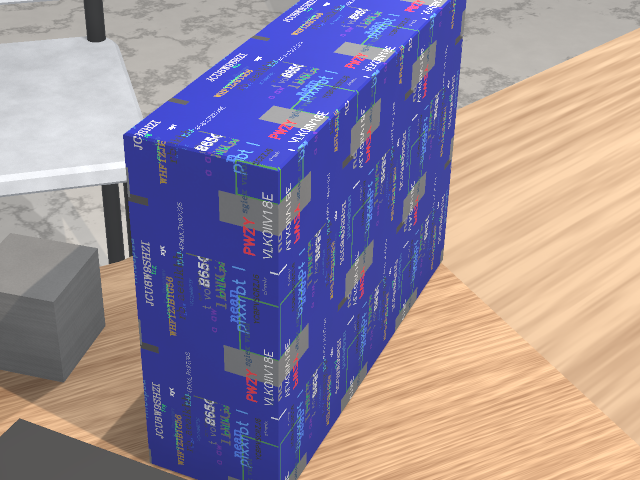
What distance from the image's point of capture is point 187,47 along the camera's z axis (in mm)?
2873

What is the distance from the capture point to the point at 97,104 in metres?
1.547

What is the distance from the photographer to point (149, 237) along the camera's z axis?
42.8 cm

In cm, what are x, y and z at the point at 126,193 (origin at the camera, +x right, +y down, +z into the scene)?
(-24.3, -5.8, 144.7)

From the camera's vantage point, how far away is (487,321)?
58.5 cm

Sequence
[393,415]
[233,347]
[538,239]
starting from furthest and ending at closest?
[538,239] > [393,415] > [233,347]

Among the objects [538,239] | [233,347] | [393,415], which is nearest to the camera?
[233,347]

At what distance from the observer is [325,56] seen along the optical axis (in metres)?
0.468

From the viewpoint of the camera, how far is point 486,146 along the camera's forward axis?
752 mm

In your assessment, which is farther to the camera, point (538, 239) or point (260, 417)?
point (538, 239)

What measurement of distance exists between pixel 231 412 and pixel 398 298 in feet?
0.453

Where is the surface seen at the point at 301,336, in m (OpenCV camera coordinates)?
(-0.007, 0.038, 0.449)

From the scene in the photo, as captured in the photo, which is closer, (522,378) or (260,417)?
(260,417)

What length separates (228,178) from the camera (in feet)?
1.307

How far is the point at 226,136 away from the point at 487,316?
230 mm

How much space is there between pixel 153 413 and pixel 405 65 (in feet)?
0.591

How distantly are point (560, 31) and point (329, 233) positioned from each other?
268.8 cm

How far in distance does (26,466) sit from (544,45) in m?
2.679

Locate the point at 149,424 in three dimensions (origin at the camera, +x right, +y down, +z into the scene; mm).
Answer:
(-71, 77, 481)

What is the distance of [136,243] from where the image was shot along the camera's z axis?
432 mm

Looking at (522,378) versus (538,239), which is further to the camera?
(538,239)

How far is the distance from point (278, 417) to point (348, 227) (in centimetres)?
8.2

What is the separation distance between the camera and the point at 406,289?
57.6 centimetres
